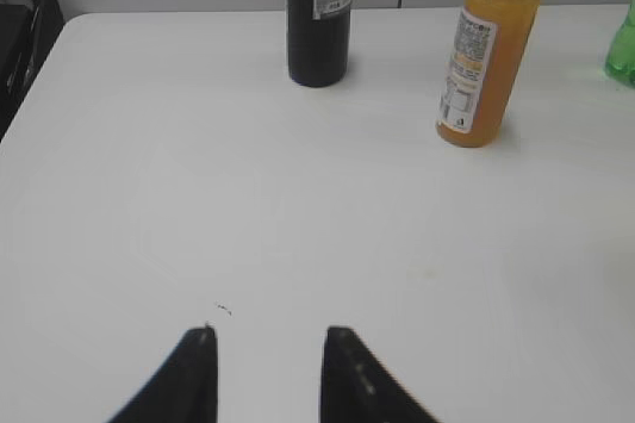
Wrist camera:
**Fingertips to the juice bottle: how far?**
39.1 centimeters away.

